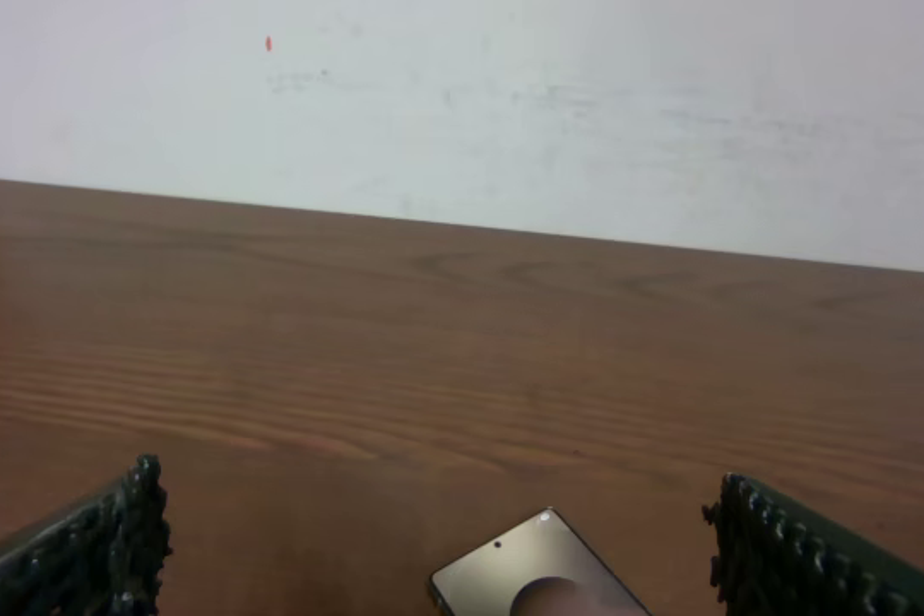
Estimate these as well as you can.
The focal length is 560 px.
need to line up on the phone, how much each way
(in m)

right 0.036 m, then down 0.150 m

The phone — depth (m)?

0.255 m

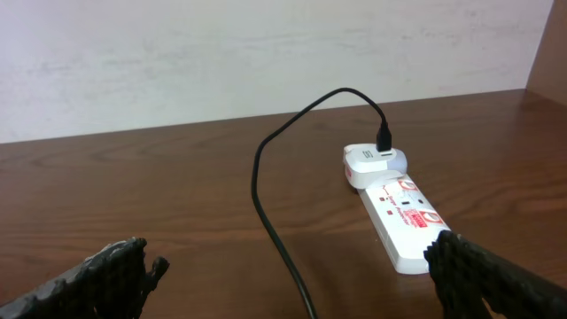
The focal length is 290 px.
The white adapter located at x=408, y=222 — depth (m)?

0.291 m

